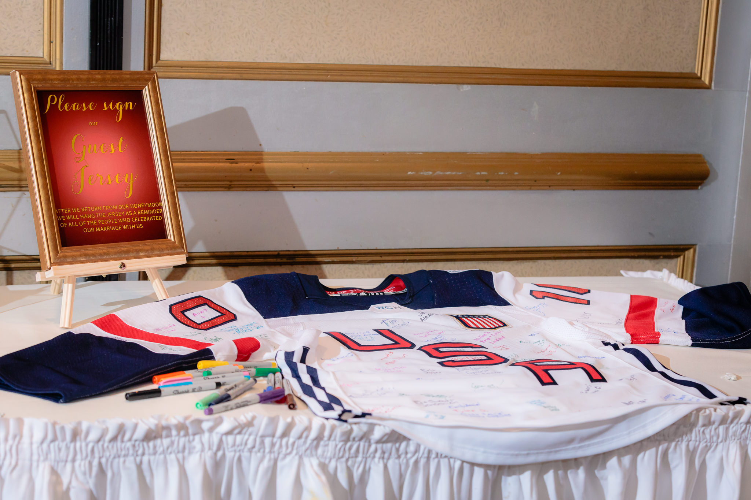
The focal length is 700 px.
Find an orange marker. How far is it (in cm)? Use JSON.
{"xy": [176, 375], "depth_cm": 104.1}
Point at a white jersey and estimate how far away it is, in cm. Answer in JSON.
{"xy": [497, 370], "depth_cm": 108.3}
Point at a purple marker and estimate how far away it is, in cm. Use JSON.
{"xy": [245, 401], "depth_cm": 98.1}
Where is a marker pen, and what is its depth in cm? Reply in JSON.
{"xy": [169, 391], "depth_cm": 101.0}
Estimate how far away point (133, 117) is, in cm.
147.6
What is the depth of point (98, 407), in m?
0.964
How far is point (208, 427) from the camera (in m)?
0.929
